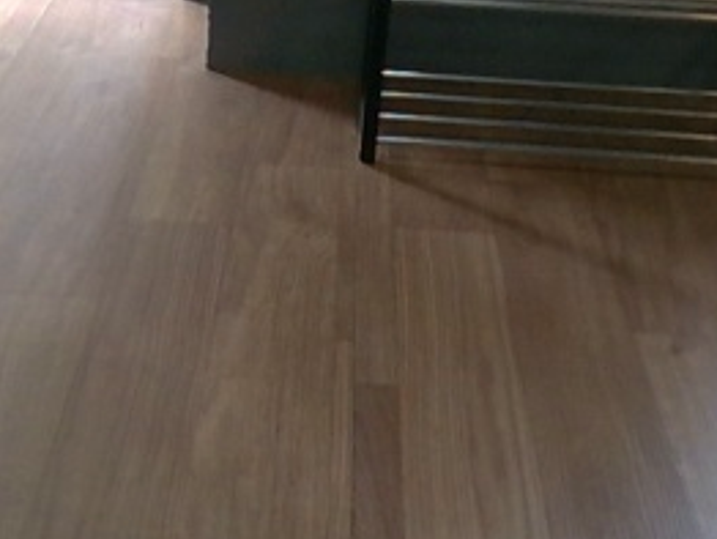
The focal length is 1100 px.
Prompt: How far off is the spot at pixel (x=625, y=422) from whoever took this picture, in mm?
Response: That's 850 millimeters.

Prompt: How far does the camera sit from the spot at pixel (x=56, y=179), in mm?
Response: Maybe 1108 millimeters.

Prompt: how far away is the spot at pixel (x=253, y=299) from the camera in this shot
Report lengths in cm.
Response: Roughly 95.0 centimeters.

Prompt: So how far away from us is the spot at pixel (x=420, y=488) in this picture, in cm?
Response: 77.6 centimeters, roughly.

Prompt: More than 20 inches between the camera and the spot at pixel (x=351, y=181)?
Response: yes

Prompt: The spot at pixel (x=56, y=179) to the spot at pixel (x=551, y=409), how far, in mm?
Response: ~561 millimeters

